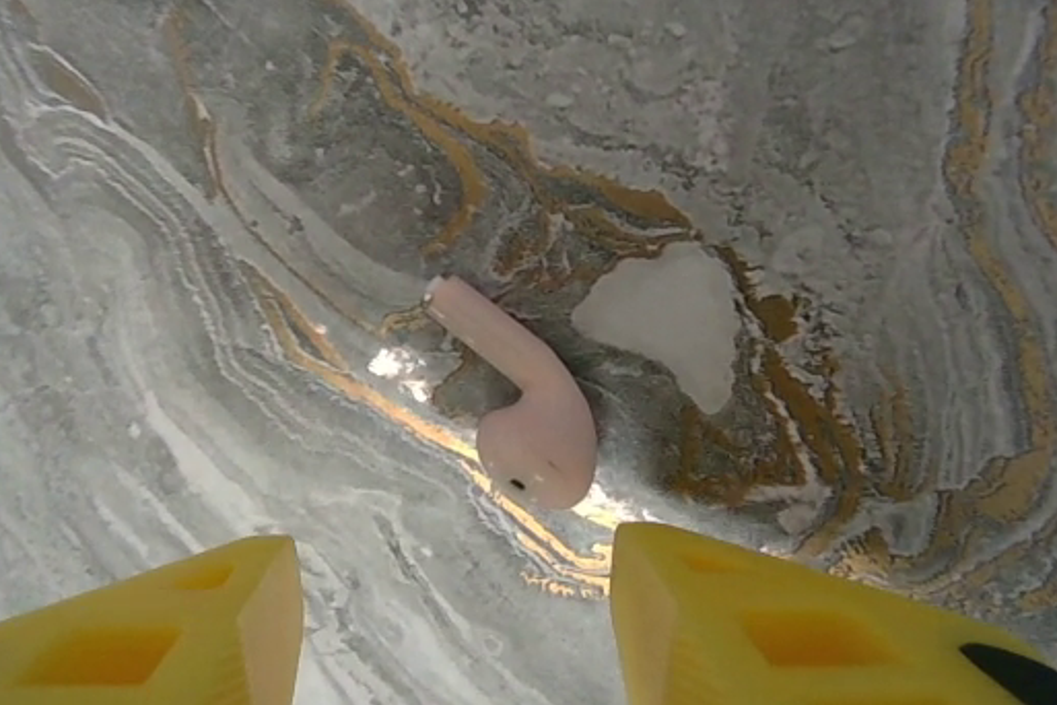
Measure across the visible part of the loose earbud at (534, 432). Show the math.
True span ≈ 2.9 cm
Opposite edges: (485, 297), (562, 509)
Span in the image = √((562 - 485)² + (509 - 297)²) = 226 px
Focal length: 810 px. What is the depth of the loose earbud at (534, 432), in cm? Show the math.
Distance from the camera = focal length · true span / span in the image = 810 · 2.9 / 226 = 10.4 cm
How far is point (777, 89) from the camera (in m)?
0.088
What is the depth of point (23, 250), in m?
0.134
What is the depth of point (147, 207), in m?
0.122
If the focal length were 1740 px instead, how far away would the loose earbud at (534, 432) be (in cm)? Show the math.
Distance from the camera = focal length · true span / span in the image = 1740 · 2.9 / 226 = 22.3 cm
